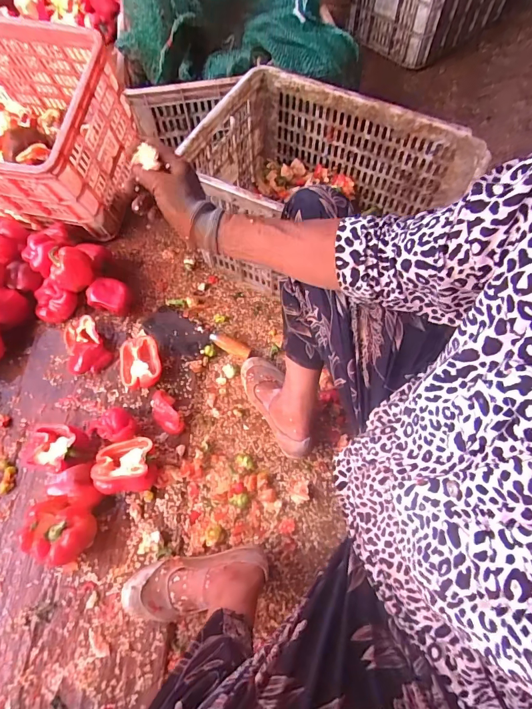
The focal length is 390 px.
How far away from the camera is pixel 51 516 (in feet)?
2.198

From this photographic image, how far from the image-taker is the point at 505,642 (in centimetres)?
23.0

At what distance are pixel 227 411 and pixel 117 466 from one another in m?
0.237

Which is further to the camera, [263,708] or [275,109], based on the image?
[275,109]

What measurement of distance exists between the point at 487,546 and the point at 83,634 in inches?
27.43

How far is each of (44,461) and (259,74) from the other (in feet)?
2.955

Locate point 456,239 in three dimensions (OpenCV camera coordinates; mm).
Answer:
(152, -92, 312)

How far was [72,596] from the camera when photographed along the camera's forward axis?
2.211ft

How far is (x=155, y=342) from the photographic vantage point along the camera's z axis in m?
0.844

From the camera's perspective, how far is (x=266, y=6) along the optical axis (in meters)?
0.944

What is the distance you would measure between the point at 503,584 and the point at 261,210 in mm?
641

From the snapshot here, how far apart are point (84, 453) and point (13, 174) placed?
592 mm

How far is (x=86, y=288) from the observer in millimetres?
904

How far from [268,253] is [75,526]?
0.562 m

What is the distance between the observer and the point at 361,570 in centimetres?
42.6

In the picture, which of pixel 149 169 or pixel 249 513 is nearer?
pixel 149 169

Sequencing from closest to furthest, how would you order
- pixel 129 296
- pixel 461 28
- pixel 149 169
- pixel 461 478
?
1. pixel 461 478
2. pixel 149 169
3. pixel 129 296
4. pixel 461 28

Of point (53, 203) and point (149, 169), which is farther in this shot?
point (53, 203)

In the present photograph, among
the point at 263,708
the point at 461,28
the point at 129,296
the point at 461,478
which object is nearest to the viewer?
the point at 461,478

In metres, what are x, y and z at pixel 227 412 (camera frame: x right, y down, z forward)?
(-0.083, 0.122, 0.828)

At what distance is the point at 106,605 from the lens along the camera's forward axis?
0.667 metres

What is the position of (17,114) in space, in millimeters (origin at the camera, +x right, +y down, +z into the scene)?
(-738, -714, 1163)

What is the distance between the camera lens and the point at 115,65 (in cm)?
90.2
